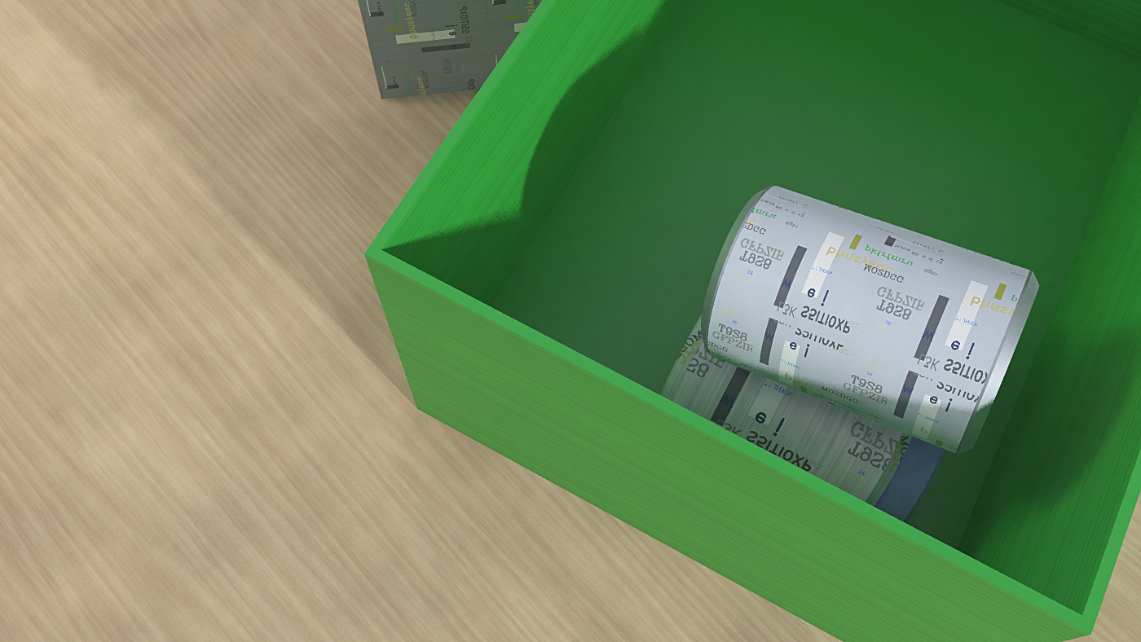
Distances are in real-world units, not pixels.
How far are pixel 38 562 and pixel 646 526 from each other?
27.8 centimetres

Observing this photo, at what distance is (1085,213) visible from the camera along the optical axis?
22.56 inches

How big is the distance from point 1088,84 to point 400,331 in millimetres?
424

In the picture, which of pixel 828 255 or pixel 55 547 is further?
pixel 55 547

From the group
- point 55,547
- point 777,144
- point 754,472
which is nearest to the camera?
point 754,472

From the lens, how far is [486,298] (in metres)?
0.53

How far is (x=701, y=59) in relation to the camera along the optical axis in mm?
605

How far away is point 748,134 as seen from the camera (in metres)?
0.59

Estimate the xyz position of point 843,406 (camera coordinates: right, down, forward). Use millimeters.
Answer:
(105, 33, 414)

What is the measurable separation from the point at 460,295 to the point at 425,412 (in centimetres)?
17.1

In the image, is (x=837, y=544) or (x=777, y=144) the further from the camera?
(x=777, y=144)

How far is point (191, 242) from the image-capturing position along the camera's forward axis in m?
0.56

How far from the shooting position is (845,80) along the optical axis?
1.976 ft

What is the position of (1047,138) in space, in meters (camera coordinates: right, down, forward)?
(0.262, -0.100, 0.591)

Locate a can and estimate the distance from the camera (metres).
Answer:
(866,315), 0.386 metres

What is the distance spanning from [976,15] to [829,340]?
326 millimetres

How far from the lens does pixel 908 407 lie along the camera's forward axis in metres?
0.39

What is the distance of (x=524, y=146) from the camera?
0.47 metres
